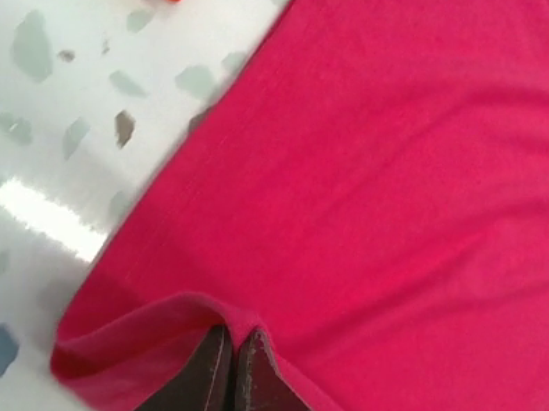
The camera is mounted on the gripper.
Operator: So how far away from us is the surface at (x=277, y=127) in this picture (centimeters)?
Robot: 24.0 centimeters.
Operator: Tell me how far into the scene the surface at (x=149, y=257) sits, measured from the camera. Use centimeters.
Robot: 20.7 centimeters.
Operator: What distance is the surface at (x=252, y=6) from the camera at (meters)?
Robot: 0.235 meters.
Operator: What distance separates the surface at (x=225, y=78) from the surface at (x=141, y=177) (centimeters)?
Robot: 5.6 centimeters.
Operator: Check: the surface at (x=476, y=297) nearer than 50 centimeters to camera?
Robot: Yes.
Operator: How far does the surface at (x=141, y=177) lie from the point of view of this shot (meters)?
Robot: 0.206 meters.
